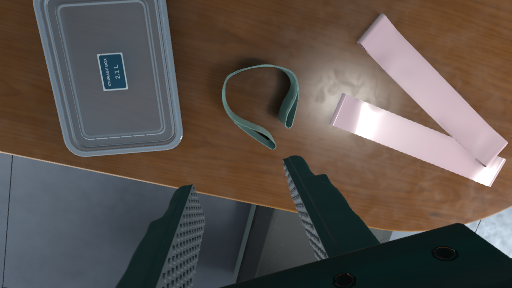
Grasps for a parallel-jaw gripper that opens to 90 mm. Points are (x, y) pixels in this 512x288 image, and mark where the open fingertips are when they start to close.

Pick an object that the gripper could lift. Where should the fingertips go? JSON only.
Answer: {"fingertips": [[277, 96], [303, 92]]}

